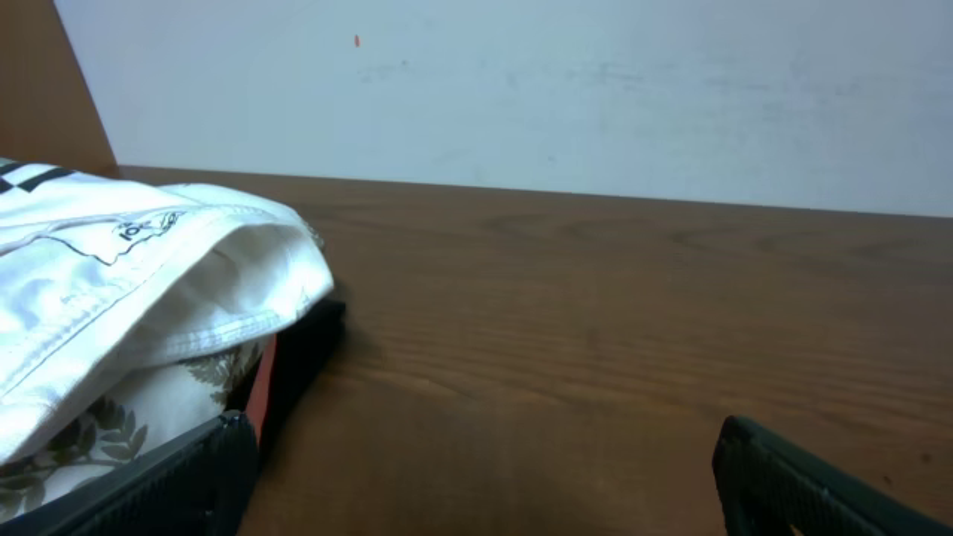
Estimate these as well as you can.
The forward offset of the white cloth seen at (x=154, y=274) from the gripper's fingertips along the gripper's pointing direction is 3.3 inches.
Horizontally, the white cloth seen at (x=154, y=274) is offset from the gripper to the left.
